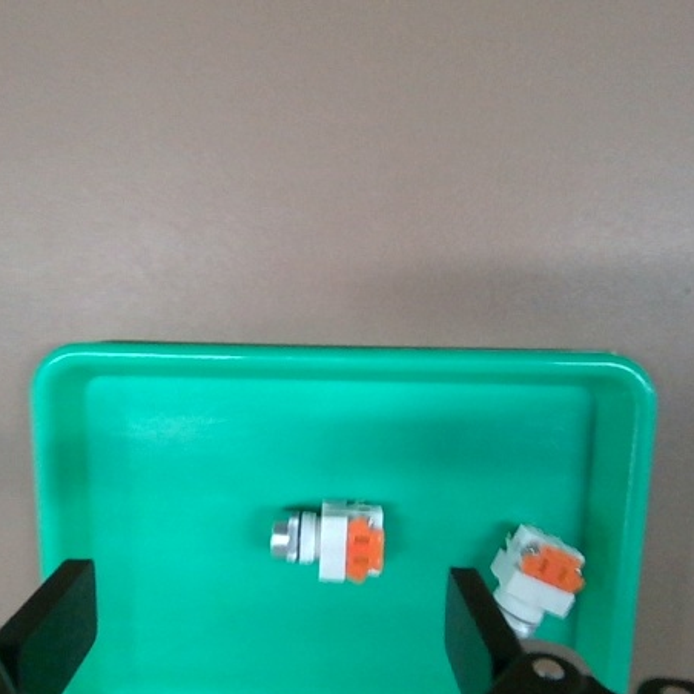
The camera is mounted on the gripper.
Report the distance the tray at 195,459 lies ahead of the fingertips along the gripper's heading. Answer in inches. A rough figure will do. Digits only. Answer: 7
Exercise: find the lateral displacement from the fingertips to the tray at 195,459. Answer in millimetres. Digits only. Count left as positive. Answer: 56
